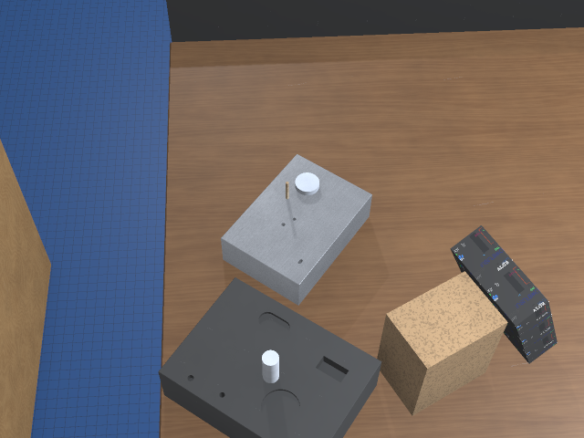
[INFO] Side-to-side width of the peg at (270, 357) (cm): 1.9
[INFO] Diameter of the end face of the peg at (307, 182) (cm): 3.2
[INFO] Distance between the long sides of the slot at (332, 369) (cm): 1.8
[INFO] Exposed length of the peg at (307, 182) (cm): 0.8
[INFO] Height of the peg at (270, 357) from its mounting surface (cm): 4.5
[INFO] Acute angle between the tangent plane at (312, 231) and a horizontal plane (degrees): 0
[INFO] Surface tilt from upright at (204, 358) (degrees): 90
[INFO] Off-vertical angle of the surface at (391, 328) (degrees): 1
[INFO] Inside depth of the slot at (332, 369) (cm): 1.4
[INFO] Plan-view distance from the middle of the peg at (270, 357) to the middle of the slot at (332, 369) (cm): 7.0
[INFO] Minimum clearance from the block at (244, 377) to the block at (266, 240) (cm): 4.1
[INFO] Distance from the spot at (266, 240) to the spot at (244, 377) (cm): 19.8
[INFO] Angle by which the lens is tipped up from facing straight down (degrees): 36
